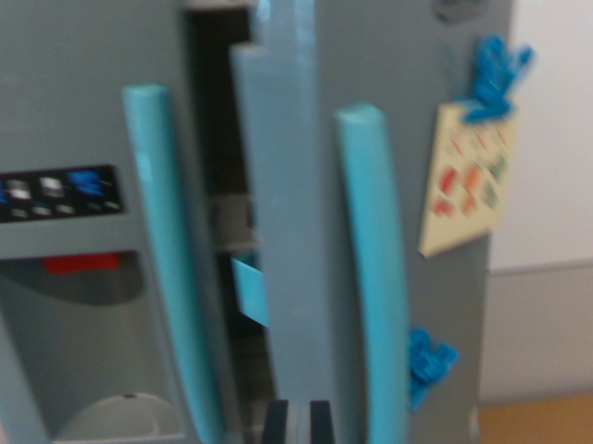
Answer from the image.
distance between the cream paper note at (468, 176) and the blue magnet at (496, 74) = 52 millimeters
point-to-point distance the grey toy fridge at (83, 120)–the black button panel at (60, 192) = 42 millimeters
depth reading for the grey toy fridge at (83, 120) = 283 millimeters
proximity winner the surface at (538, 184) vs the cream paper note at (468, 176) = the cream paper note at (468, 176)
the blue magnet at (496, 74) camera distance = 283 millimeters
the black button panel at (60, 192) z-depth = 298 millimeters
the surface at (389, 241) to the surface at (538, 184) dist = 385 millimeters
